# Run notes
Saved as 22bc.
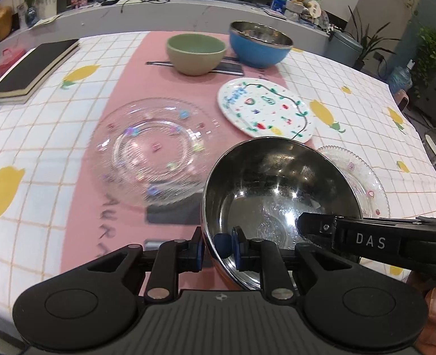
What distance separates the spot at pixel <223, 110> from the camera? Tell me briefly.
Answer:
About 27.4 centimetres from the camera.
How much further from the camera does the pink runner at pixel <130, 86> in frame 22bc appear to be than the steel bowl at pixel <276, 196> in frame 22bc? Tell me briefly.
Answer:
9.6 centimetres farther.
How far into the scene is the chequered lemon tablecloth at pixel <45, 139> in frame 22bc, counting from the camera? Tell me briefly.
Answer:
Roughly 21.5 centimetres from the viewpoint.
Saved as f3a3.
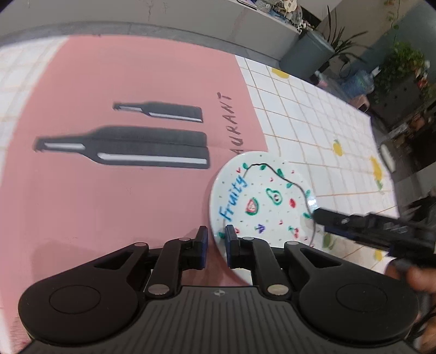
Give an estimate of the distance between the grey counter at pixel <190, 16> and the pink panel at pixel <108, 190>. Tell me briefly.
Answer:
My estimate is 126.4 centimetres.
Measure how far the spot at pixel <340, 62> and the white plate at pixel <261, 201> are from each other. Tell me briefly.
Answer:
It's about 234.3 centimetres.
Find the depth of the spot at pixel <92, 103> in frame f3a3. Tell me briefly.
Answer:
It's about 17.1 centimetres away.
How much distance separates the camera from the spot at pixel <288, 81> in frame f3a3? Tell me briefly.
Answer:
Approximately 36.3 centimetres.
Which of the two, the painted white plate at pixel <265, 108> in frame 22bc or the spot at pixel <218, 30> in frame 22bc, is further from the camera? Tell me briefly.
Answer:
Looks like the spot at pixel <218, 30> in frame 22bc.
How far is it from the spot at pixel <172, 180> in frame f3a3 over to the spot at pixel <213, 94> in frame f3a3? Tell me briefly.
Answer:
Looks like 13.7 centimetres.
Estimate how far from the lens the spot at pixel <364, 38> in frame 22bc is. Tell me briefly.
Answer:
It's 121.1 centimetres away.
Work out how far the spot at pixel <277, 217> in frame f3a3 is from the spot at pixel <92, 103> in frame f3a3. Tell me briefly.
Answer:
Roughly 23.0 centimetres in a straight line.
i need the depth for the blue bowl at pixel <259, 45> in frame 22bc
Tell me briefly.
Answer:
About 32.0 centimetres from the camera.
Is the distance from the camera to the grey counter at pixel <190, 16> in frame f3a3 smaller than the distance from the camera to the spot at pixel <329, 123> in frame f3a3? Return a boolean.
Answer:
False
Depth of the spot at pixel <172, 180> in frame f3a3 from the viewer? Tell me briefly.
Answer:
17.9 centimetres, roughly.
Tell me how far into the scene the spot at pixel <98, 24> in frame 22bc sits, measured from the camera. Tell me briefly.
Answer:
Its depth is about 102.7 centimetres.
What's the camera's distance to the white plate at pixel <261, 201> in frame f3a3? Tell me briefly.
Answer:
It's roughly 20.4 centimetres from the lens.
